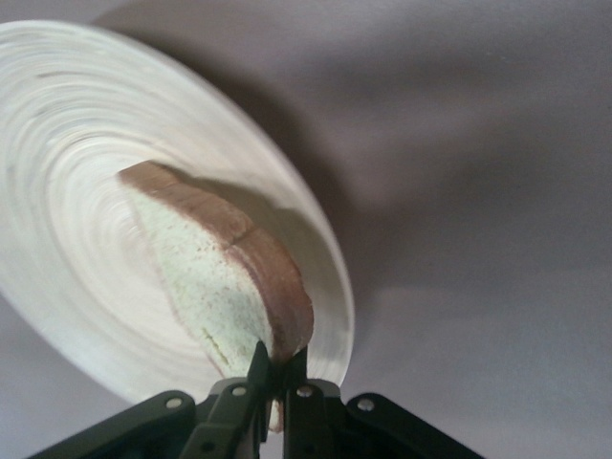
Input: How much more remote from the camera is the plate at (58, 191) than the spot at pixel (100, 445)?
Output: About 6.5 in
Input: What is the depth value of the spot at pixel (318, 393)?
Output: About 4.7 in
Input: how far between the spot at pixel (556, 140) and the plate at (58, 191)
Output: About 11.8 in
